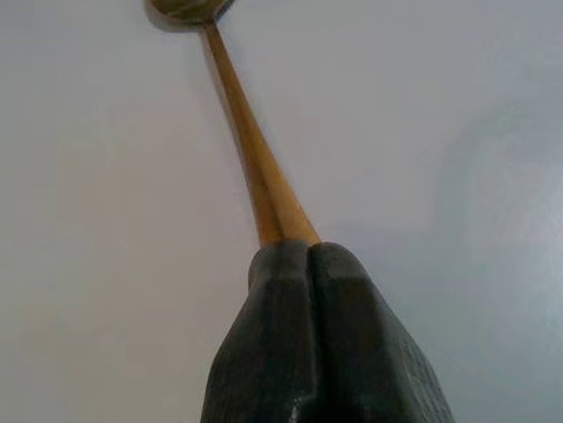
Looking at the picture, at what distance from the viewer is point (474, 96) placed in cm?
11.4

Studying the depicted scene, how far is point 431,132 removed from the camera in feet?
0.372

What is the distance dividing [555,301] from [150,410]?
0.303 feet

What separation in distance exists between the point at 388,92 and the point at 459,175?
30 mm

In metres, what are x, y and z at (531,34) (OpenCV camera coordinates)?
(0.065, -0.046, 0.116)

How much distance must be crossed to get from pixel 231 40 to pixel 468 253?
0.326 feet

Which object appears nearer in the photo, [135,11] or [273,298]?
[273,298]

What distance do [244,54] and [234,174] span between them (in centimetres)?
4.4

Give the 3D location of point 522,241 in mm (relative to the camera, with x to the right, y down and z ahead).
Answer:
(53, 7, 98)

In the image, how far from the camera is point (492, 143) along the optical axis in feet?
0.354

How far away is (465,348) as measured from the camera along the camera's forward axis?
91 millimetres

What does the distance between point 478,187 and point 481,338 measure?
3.5 centimetres

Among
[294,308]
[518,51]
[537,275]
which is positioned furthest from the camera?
[518,51]

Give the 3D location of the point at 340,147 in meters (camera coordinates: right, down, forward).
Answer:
(0.016, -0.017, 0.118)

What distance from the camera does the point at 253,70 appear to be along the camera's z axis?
0.452ft

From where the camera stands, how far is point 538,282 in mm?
93

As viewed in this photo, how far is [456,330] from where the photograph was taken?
0.093 m

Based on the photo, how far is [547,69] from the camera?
0.112m

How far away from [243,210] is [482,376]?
0.221 ft

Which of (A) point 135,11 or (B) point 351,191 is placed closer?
(B) point 351,191

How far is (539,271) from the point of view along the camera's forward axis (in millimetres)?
94

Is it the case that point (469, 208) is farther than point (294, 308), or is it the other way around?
point (469, 208)

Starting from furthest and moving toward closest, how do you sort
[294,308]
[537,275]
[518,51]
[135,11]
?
1. [135,11]
2. [518,51]
3. [537,275]
4. [294,308]
